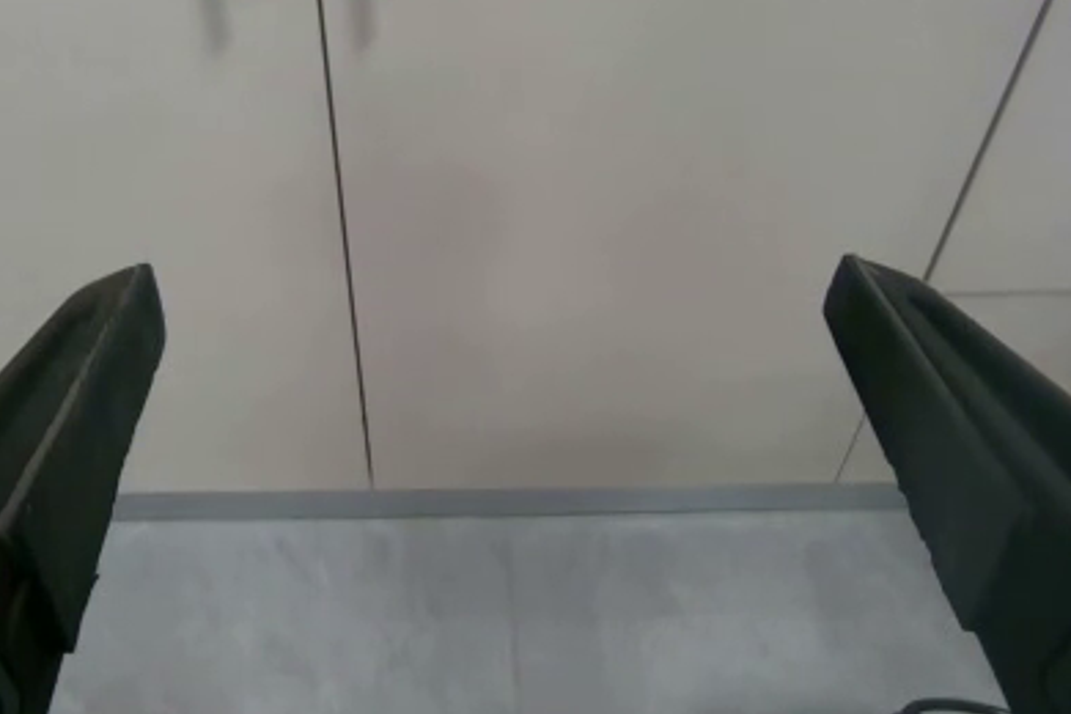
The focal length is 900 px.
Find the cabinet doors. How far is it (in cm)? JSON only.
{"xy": [660, 130], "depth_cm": 54.8}
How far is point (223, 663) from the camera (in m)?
0.79
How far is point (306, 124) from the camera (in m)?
0.55
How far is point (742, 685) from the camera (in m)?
0.77
